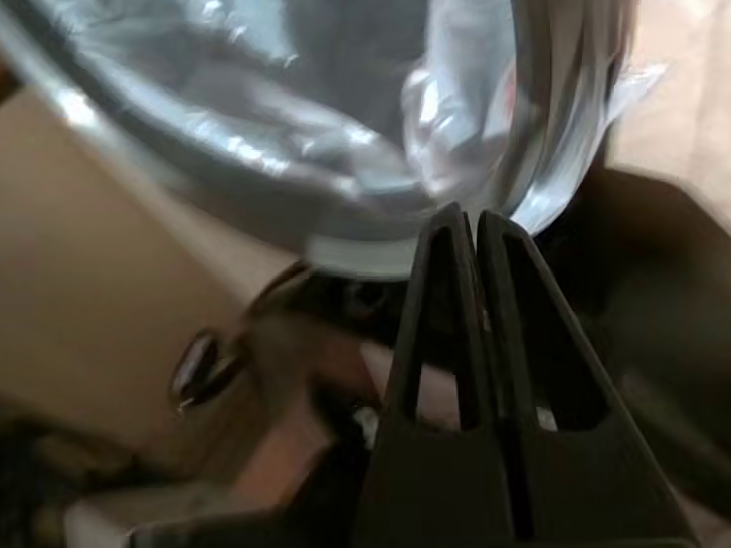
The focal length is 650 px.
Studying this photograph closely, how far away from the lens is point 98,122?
1.035 ft

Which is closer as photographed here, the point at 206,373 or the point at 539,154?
the point at 539,154

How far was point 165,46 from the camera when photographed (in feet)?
1.018

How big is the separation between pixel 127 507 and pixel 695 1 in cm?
49.8

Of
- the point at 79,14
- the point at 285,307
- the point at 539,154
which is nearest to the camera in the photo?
the point at 539,154

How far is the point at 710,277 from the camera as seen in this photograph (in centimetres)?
55.9

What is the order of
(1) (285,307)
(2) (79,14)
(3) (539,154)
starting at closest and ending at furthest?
1. (3) (539,154)
2. (2) (79,14)
3. (1) (285,307)

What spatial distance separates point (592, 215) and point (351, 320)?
0.868ft

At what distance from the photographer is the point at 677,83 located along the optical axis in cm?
44.3

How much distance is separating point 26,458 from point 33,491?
2.4cm

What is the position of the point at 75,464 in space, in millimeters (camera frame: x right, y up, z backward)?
(-207, -137, -489)

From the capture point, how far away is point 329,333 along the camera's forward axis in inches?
18.67

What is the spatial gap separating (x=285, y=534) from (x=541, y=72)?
359 millimetres

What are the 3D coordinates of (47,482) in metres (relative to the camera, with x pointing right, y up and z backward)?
(-0.225, -0.148, -0.486)

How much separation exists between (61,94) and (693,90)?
0.399 meters

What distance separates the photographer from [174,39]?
12.20 inches

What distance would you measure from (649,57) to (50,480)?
522mm

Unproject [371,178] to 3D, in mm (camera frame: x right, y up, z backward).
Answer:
(3, 44, -301)

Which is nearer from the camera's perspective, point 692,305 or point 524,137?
point 524,137

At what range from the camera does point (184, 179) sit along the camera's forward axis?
0.324 meters

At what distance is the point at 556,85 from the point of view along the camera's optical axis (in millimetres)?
190

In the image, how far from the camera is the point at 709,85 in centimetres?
43.0
